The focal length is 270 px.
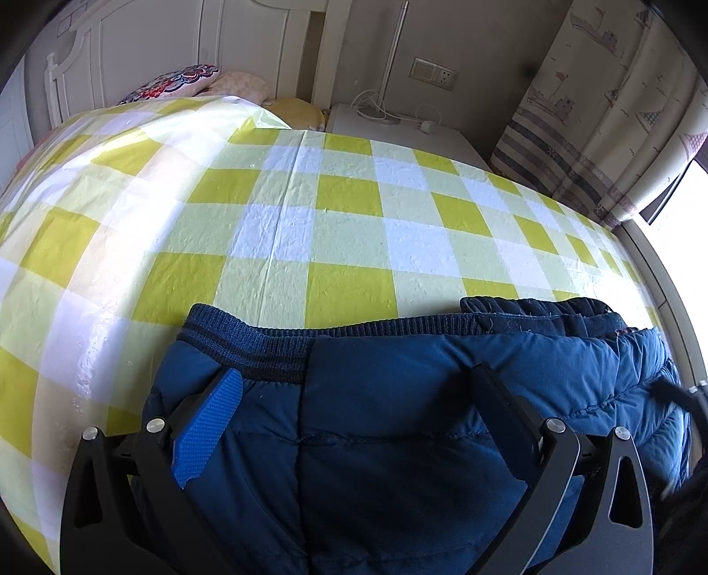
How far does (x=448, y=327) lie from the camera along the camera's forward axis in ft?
0.46

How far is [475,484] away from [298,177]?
0.834ft

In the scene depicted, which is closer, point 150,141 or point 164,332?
point 164,332

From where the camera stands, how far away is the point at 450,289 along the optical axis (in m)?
0.19

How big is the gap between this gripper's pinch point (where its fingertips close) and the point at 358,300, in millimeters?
48

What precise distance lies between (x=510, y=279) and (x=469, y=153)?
748 millimetres

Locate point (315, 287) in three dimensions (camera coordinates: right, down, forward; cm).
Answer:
(-2.5, -0.4, 16.7)

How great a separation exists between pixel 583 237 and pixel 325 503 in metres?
0.47

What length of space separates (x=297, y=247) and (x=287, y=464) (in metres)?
0.13

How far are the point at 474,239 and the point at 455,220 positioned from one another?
0.083 feet

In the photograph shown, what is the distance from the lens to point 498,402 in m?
0.09

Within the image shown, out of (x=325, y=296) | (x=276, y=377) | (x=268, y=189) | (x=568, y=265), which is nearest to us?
(x=276, y=377)

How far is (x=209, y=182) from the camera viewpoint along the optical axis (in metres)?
0.20

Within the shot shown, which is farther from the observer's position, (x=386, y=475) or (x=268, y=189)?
(x=268, y=189)

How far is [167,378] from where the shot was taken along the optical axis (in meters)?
0.09

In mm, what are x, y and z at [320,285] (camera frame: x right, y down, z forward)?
(-22, -5, 168)

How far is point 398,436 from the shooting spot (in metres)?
0.11

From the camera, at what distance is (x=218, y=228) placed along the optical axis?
177 millimetres

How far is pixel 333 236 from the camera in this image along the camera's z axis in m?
0.19

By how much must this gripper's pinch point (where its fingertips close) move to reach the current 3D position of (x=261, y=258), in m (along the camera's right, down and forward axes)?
(-0.061, -0.058, 0.040)

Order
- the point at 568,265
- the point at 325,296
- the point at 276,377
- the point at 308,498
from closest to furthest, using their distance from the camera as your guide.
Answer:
the point at 308,498
the point at 276,377
the point at 325,296
the point at 568,265

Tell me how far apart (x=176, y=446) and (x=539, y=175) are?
0.98 meters

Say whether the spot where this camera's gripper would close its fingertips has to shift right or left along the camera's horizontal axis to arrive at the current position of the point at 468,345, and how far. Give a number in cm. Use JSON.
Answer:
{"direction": "right", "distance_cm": 5.7}

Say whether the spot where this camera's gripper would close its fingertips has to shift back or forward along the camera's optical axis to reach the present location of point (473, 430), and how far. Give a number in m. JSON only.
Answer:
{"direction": "back", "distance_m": 0.023}

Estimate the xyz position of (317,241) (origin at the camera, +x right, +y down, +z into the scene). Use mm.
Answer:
(-27, -37, 187)

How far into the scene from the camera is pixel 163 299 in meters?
0.14
